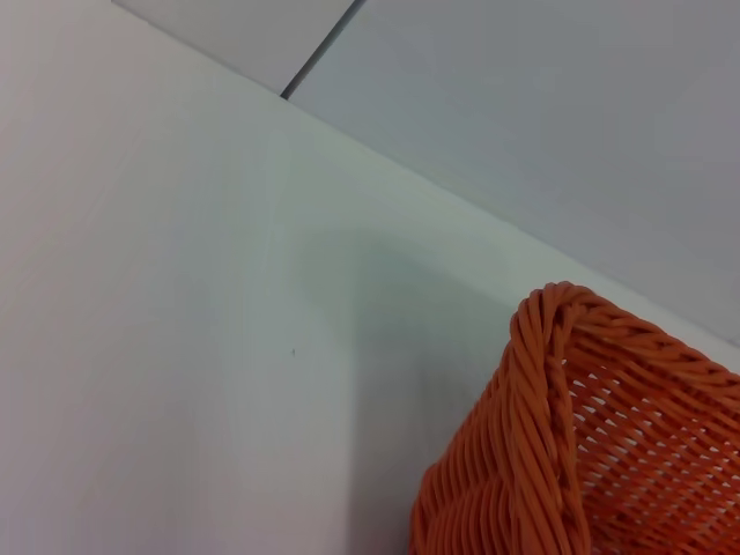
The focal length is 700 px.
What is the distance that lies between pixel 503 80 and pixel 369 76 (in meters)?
0.06

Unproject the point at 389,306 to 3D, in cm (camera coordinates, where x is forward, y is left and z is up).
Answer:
(31.5, -1.2, -1.2)

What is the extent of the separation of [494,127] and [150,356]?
0.22 metres

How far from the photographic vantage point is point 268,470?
235 mm

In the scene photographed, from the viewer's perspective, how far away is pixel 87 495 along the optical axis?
0.639 feet

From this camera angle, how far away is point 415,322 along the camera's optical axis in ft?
1.05

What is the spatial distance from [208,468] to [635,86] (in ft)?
0.87

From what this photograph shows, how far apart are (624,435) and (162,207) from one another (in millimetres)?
201

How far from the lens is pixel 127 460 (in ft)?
0.68

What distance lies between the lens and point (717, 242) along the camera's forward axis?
17.36 inches

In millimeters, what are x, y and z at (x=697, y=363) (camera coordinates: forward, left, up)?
(267, -126, -31)

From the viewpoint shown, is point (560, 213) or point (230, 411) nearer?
point (230, 411)

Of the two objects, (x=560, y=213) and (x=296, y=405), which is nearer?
(x=296, y=405)

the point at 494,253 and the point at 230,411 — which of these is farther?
the point at 494,253

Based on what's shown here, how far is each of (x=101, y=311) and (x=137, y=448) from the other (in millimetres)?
45

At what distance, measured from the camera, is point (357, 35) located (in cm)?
31.4

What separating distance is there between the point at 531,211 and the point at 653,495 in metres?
0.18

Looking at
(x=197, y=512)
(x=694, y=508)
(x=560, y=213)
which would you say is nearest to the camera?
(x=197, y=512)

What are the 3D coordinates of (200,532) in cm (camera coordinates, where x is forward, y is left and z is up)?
(20.9, 4.8, -7.4)

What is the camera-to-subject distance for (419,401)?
0.30m

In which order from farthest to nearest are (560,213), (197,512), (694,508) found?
(560,213) → (694,508) → (197,512)

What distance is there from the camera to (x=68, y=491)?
0.19 m

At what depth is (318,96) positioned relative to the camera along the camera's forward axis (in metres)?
0.34
